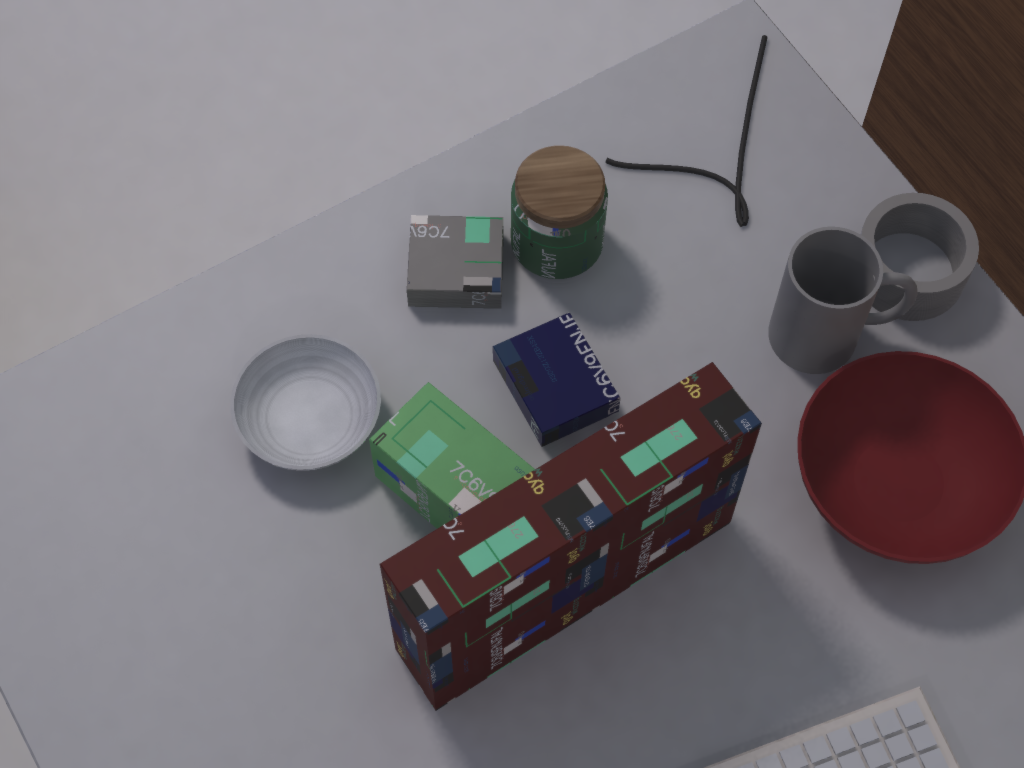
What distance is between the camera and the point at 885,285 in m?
1.393

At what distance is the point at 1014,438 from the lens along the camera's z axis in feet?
4.341

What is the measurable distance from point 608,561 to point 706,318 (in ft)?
0.939

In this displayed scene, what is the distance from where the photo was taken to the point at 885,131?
1940mm

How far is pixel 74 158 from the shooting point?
97.33 inches

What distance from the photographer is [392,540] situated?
4.378ft

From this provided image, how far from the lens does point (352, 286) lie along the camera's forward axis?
1.438 meters

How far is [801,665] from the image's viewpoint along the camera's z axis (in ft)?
4.233

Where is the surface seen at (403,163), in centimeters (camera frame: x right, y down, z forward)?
(-15.8, -32.1, 247.0)

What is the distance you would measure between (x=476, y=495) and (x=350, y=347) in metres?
0.183

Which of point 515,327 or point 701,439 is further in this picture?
point 515,327

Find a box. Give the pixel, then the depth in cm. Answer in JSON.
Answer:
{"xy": [556, 379], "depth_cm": 136.8}

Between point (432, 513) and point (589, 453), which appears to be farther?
point (432, 513)

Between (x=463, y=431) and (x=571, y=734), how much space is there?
9.50 inches

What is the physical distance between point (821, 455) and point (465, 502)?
0.293m

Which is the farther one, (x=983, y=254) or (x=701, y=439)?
(x=983, y=254)

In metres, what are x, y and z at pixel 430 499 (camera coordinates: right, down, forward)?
(-0.062, 0.088, 1.292)

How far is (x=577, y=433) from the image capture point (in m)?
1.377
